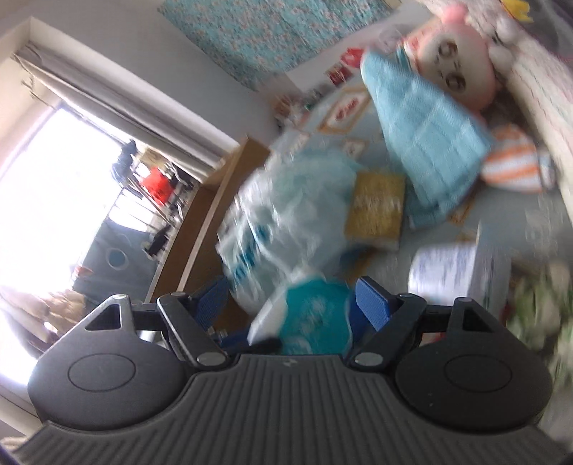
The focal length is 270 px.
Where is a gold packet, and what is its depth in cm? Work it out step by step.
Location: (376, 207)
Endpoints: (371, 248), (378, 170)
Apparent size = sqrt((378 - 371)**2 + (248 - 170)**2) = 78 px
Physical size ~ 7.8 cm
Depth = focal length * physical size / apparent size = 270 * 7.8 / 78 = 27.0 cm
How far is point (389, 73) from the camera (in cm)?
20.3
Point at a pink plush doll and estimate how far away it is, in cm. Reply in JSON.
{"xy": [454, 71], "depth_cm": 18.6}
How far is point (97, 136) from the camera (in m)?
2.456
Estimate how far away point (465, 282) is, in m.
0.139
